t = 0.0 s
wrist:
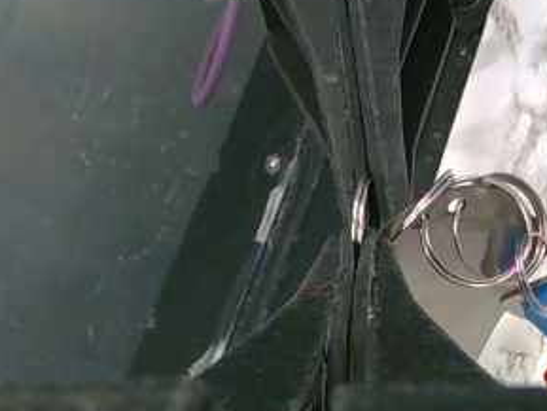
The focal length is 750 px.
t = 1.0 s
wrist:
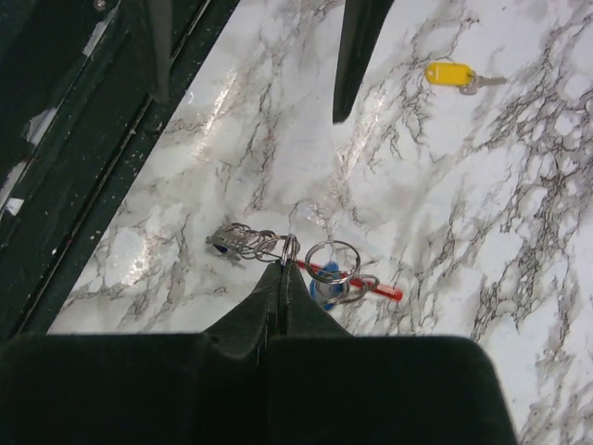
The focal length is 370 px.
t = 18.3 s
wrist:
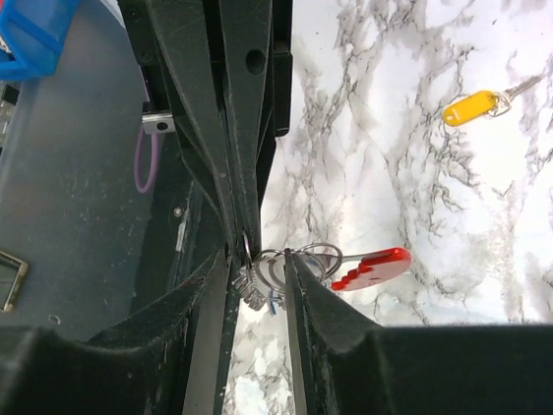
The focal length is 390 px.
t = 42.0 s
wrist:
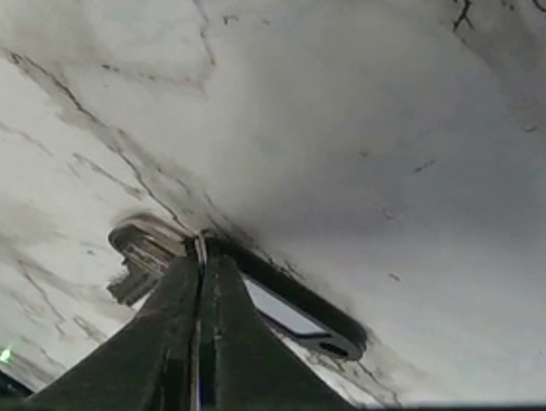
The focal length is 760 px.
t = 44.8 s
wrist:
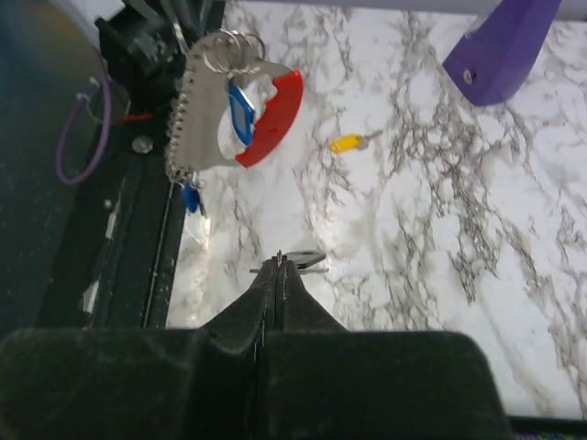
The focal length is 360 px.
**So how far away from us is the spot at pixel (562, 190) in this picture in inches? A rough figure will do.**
21 in

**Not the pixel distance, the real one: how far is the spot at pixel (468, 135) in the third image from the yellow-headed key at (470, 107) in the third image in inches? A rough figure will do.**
1 in

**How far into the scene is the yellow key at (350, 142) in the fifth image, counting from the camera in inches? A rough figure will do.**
21 in

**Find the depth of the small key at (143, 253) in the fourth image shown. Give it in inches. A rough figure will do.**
7 in

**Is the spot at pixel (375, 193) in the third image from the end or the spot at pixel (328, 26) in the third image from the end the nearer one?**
The spot at pixel (375, 193) in the third image from the end

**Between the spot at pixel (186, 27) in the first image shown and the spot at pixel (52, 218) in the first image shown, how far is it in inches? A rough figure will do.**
7 in

